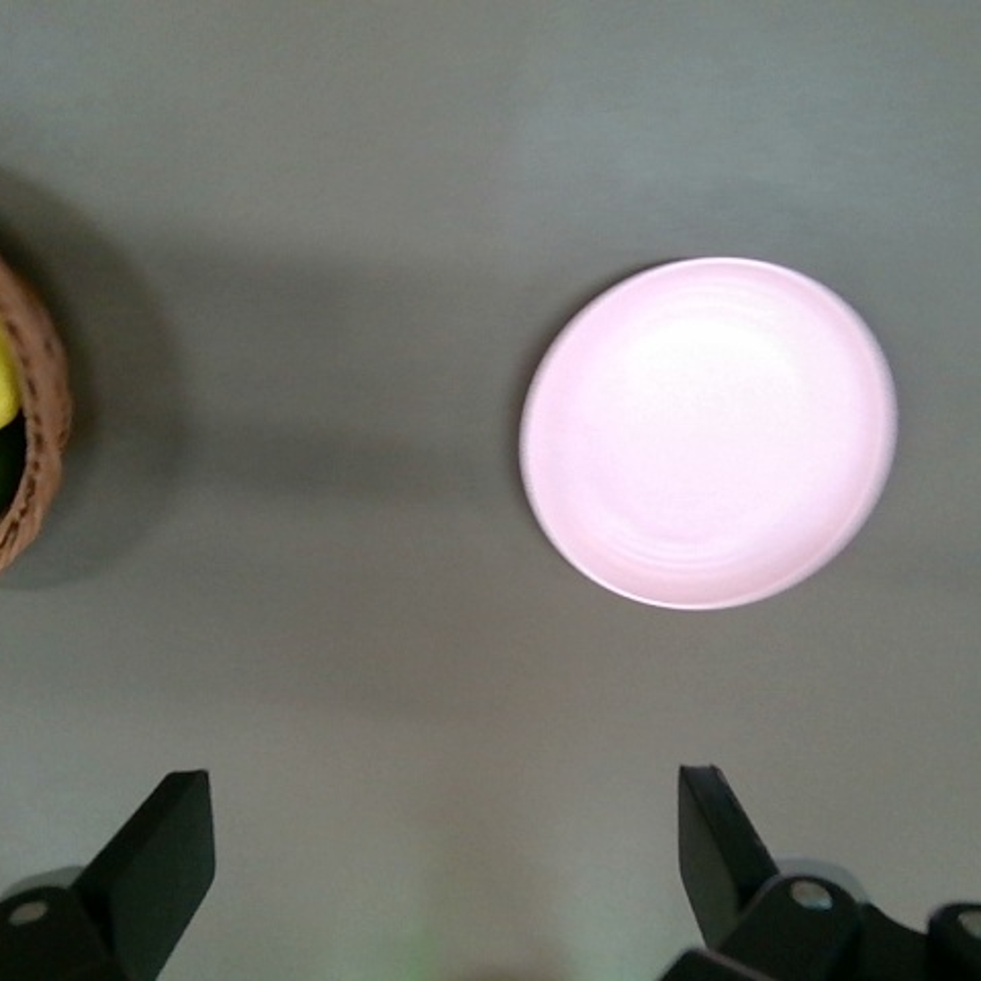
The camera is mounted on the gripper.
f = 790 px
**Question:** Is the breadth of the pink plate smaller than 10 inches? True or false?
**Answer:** true

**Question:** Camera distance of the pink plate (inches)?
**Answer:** 17.5

